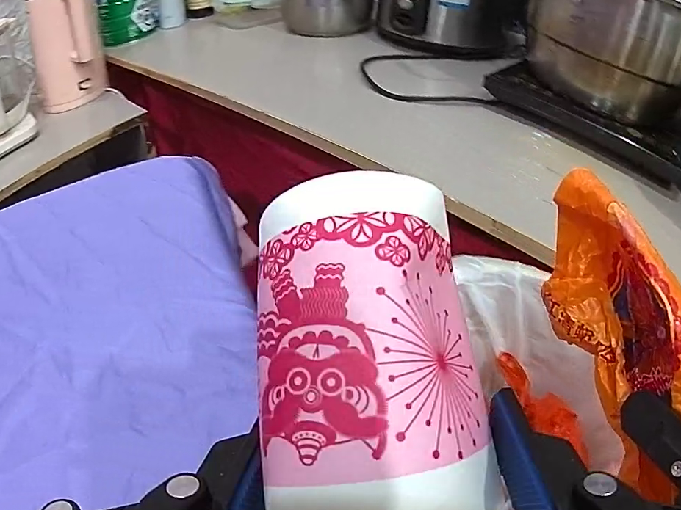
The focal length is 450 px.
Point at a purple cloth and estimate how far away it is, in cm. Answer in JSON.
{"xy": [71, 345], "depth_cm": 29.3}
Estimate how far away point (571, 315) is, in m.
0.180
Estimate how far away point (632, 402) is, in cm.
14.6
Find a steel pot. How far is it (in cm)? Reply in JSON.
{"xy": [328, 0], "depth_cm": 67.5}
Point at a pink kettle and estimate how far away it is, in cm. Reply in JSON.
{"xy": [63, 26], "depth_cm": 53.0}
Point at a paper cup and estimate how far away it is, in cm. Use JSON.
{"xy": [377, 453], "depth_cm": 7.9}
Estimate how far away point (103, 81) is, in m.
0.675
